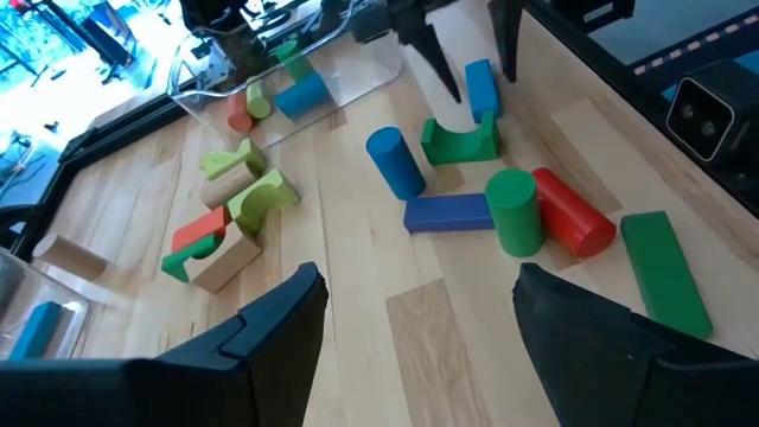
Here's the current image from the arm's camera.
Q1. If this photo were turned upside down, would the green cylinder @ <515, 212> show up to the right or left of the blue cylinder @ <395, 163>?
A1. left

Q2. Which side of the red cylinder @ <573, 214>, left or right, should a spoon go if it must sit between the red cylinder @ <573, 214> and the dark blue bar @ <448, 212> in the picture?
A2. left

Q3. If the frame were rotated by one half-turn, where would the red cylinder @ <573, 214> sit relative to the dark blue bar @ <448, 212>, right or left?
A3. left

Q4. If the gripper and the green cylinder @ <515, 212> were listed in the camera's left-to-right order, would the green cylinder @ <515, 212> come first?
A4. no

